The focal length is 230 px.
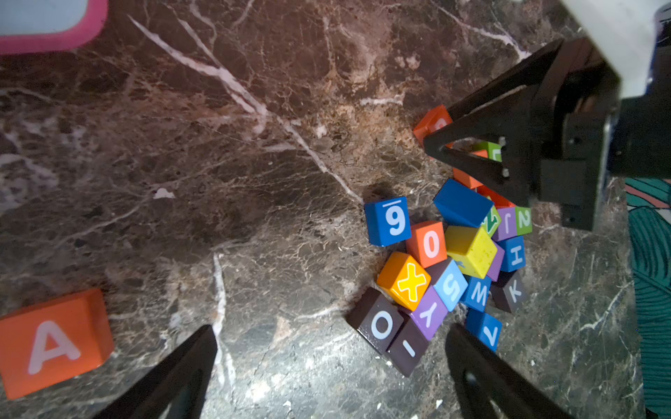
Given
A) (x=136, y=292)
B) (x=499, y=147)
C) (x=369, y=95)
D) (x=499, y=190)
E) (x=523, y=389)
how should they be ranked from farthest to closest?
(x=499, y=147) > (x=369, y=95) > (x=499, y=190) > (x=136, y=292) > (x=523, y=389)

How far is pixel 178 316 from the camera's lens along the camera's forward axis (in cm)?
12.8

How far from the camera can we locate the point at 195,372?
83 millimetres

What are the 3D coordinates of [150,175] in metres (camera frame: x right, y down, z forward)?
(-0.094, -0.014, 0.124)

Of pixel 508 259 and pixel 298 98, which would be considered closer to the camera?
pixel 298 98

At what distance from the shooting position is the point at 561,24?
0.32m

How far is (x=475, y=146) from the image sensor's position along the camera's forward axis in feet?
0.75

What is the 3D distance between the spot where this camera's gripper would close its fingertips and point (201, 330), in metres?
0.05

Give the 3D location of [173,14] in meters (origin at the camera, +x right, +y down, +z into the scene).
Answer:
(-0.086, -0.098, 0.130)

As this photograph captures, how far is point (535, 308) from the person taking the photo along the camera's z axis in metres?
0.27

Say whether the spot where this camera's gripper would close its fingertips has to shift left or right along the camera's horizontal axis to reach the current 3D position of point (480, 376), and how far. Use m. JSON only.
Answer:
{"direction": "right", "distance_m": 0.048}

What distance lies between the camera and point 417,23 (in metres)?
0.21

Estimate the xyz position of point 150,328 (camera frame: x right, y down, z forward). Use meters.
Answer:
(-0.093, 0.061, 0.122)

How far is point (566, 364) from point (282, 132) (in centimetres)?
43.6

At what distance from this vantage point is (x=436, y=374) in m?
0.21

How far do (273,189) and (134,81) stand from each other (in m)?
0.09

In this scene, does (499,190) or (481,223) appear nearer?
(499,190)

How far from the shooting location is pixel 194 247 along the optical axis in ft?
0.43

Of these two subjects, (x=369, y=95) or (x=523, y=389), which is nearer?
(x=523, y=389)

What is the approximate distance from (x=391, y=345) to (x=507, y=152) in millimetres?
141

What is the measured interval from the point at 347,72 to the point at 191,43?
0.333 feet

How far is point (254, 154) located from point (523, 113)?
0.15 meters

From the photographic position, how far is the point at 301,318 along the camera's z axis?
15.6cm

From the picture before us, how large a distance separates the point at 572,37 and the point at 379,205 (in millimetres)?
413

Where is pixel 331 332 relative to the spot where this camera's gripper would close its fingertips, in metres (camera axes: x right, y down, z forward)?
(0.001, 0.034, 0.070)

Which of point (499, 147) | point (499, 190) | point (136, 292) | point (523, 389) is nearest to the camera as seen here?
point (523, 389)

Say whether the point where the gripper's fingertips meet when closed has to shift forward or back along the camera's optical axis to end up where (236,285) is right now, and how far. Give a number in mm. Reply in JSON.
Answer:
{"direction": "forward", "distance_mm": 45}
